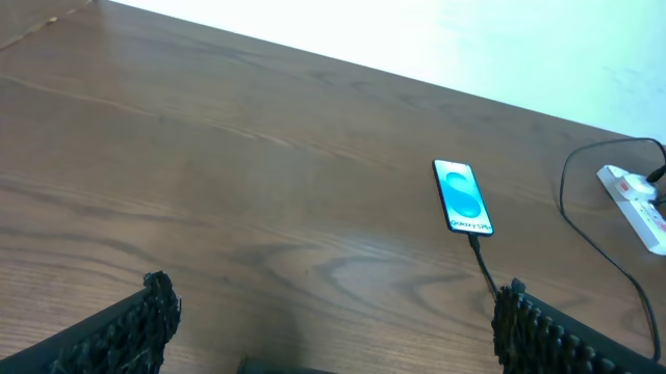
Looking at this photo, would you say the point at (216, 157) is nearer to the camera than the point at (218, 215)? Nope.
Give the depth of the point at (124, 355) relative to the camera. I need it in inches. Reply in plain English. Somewhere near 3.1 inches.
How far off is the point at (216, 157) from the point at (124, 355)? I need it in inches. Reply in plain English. Just about 18.1 inches.
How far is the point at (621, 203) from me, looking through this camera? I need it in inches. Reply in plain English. Depth: 25.7 inches.
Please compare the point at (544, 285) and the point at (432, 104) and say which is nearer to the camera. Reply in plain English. The point at (544, 285) is closer.
